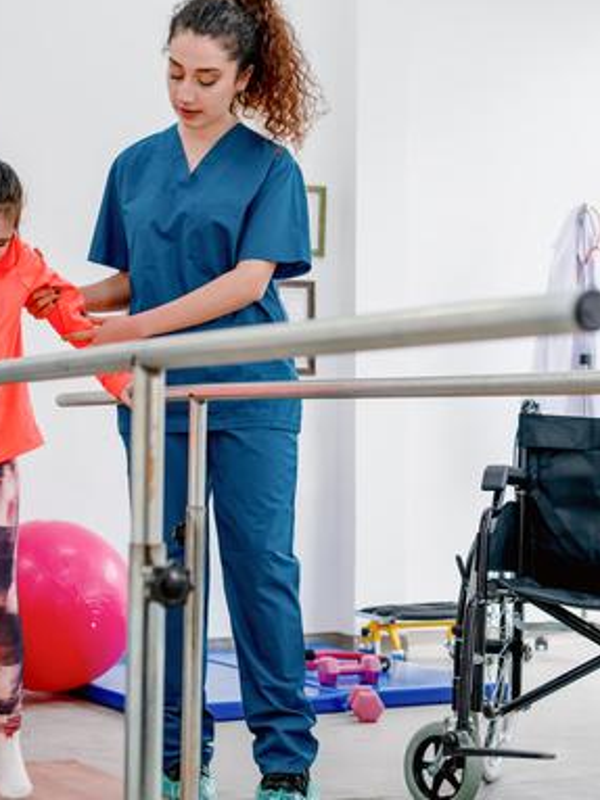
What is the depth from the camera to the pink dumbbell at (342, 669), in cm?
482.4
